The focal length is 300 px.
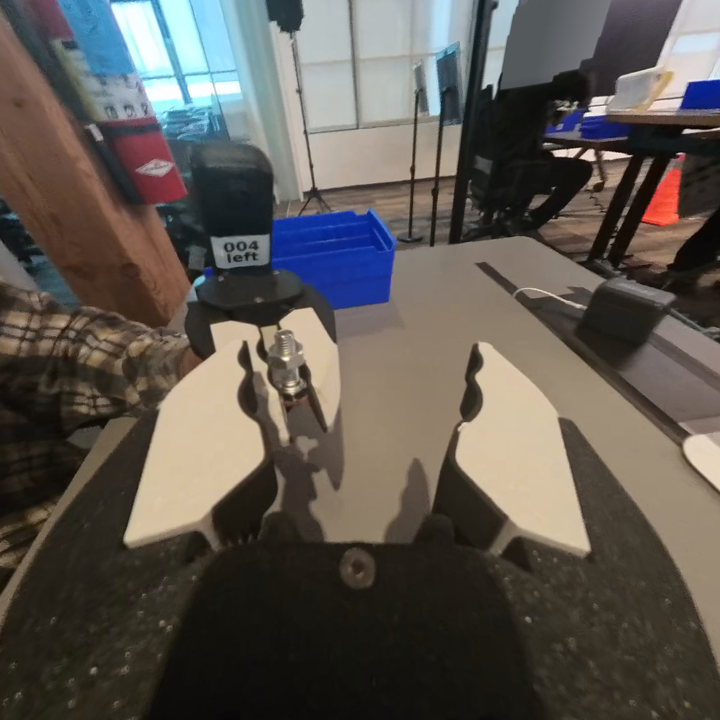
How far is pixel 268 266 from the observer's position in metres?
0.24

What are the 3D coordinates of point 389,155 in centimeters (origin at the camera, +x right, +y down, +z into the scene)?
(42.9, -301.4, 445.9)

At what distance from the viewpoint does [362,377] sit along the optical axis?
0.38 metres

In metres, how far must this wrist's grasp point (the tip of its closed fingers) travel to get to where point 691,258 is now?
2.56

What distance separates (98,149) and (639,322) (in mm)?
901

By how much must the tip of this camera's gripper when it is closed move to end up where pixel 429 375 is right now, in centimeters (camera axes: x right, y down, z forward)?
(8.6, 2.9, 23.4)

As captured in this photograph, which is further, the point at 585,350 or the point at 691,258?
the point at 691,258

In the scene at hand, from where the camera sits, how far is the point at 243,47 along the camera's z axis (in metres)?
3.38

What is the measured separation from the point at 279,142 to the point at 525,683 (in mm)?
5020

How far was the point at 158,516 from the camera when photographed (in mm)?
60

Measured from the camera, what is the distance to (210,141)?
173 mm

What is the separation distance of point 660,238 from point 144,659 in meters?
3.68

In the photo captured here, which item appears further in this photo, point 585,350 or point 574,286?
point 574,286

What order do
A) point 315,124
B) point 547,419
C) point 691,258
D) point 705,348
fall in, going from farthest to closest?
point 315,124, point 691,258, point 705,348, point 547,419

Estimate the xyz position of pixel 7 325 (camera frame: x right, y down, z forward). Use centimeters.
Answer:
(-35.5, -3.5, 30.4)

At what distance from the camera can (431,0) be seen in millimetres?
3638

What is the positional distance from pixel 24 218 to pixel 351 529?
0.81 meters

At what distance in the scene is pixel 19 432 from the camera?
1.000ft

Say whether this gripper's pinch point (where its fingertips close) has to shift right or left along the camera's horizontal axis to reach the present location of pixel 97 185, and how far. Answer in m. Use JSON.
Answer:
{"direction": "left", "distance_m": 0.486}

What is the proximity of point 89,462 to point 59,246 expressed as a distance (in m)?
0.55

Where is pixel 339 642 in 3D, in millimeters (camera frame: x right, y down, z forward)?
(-3, 39, 42)

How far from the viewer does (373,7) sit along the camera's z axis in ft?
11.75

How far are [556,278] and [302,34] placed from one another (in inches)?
194.44

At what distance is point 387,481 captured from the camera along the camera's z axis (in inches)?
10.87

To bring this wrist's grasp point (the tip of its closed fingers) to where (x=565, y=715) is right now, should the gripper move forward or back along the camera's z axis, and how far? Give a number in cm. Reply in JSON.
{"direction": "back", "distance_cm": 10.7}

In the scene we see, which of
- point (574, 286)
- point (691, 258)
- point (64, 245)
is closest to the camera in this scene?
point (574, 286)

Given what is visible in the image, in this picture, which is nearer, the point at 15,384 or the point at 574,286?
the point at 15,384
